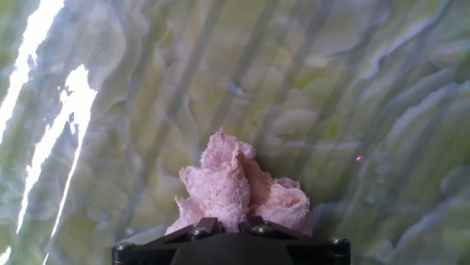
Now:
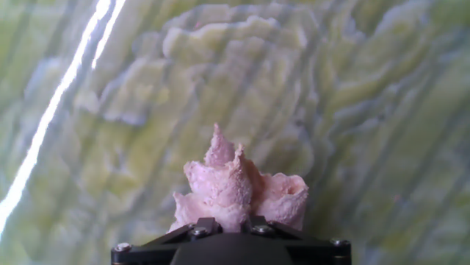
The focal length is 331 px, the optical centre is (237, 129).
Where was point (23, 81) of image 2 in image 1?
out of view
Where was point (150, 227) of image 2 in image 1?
out of view
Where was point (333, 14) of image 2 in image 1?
out of view
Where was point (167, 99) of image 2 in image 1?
out of view
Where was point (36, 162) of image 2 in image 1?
out of view
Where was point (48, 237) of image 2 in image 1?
out of view
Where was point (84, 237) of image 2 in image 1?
out of view
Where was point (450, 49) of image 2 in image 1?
out of view
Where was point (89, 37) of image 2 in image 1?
out of view
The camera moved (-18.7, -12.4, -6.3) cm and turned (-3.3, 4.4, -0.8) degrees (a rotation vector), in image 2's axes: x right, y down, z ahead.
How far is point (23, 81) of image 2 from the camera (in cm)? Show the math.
In image 1: out of view, so can't triangulate
Depth ≈ 36.4 cm
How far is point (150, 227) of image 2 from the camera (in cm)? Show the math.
In image 1: out of view, so can't triangulate
Depth ≈ 36.9 cm
